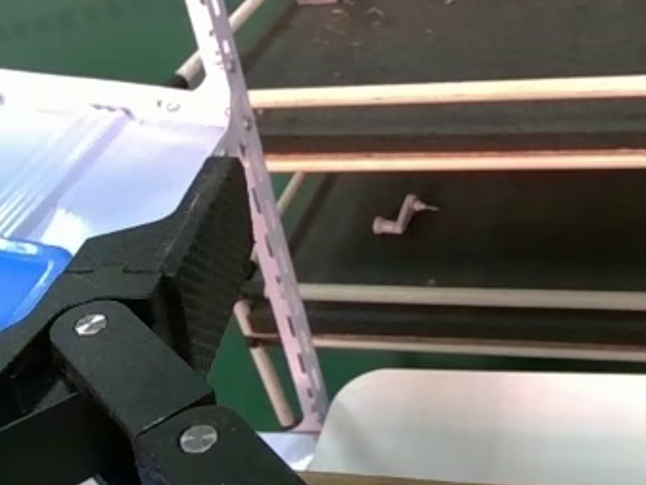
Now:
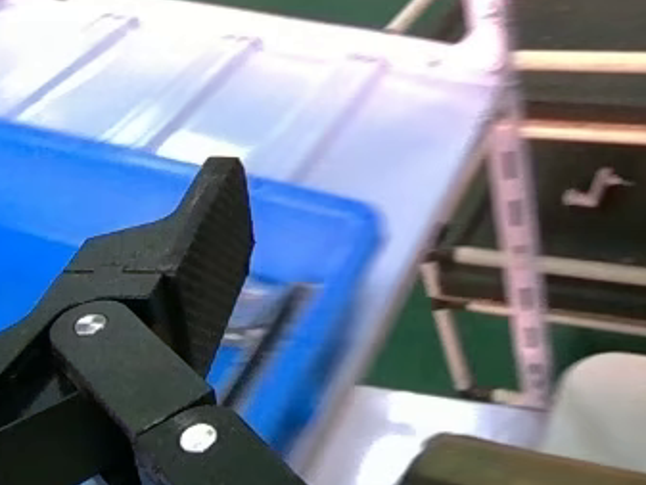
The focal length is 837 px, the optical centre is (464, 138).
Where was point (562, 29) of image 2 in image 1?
[352, 65]
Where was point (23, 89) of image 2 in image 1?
out of view
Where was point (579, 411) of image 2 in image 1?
[345, 427]
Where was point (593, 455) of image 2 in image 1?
[354, 466]
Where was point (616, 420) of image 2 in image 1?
[378, 432]
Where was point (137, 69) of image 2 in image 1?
out of view
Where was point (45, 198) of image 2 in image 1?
out of view
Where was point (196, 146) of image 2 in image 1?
out of view
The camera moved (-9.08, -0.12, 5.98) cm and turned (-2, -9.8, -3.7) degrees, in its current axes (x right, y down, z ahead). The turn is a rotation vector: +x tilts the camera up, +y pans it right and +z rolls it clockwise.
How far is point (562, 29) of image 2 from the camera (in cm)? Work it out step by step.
Same point in image 1: (352, 65)
Lens distortion: small
Corrected for the turn = (352, 65) rotated by (2, 9.8, 3.7) degrees = (501, 34)
Parallax in x = 501 − 562 = -61 px
Pixels from centre = 501 − 464 = 37 px
Depth = (focal length × move right − pixels from centre × move ahead) / parallax = (837 × (-9.08) − 37 × 5.98) / (-61) = (-7599.96 − 221.26) / (-61) = -7821.22 / (-61) = 128.2 cm
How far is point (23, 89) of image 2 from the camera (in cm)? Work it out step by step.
Same point in image 1: out of view, so can't triangulate
Depth by eye ≈ 62.2 cm
